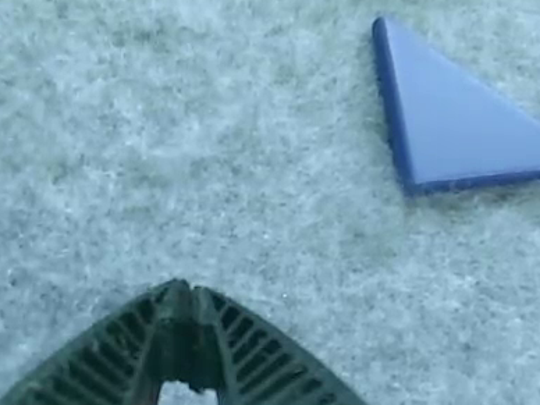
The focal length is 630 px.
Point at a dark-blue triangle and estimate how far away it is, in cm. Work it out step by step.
Pixel: (451, 118)
Endpoints: (416, 195), (489, 88)
Size in pixels = √((489 − 416)² + (195 − 88)²) = 130 px
Real size ≈ 3.3 cm
Depth = focal length × real size ÷ size in pixels = 630 × 3.3 ÷ 130 = 16.0 cm
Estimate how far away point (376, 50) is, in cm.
16.5
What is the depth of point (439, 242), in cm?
15.5
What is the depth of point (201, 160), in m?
0.156
